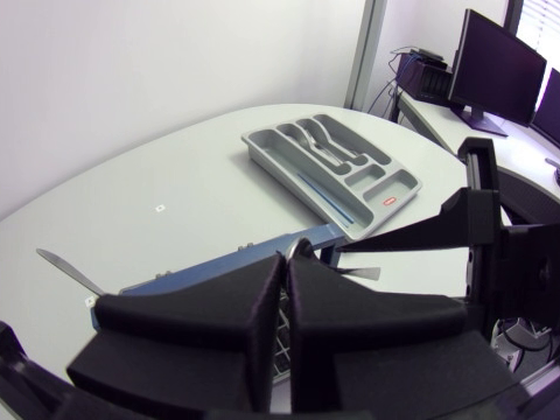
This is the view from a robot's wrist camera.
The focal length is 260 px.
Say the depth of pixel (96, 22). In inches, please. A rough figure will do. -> 14
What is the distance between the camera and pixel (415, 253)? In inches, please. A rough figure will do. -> 18
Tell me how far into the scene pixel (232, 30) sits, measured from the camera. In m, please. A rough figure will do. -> 0.64
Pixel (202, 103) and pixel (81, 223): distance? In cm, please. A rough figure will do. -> 50
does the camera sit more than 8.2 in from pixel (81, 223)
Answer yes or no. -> yes
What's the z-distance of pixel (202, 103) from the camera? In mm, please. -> 736
